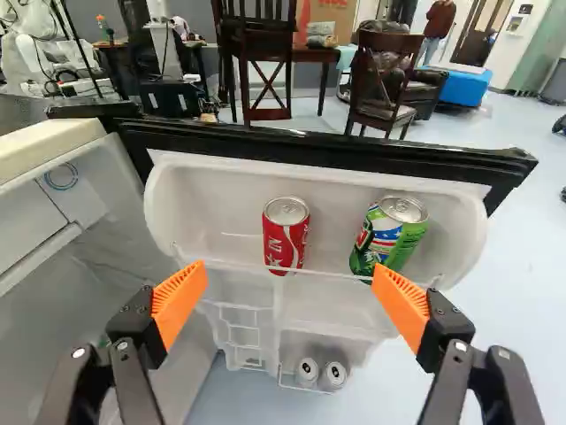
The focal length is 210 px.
Estimate how far the spot at column 365, row 119 lies from the spot at column 523, row 198 in the physical scene. Answer: Around 140 centimetres
how far past the spot at column 198, row 197 is the spot at column 272, row 392, depth-wise Answer: Around 38 centimetres
how far behind the spot at column 271, row 258, depth-wise, is the spot at column 523, row 198? Answer: Around 136 centimetres
What distance is there between the spot at column 271, row 258 and the spot at column 85, row 383? Answer: Around 20 centimetres
Give the 3D distance separating the spot at column 320, row 241 and the spot at column 272, row 392. Answer: Around 64 centimetres
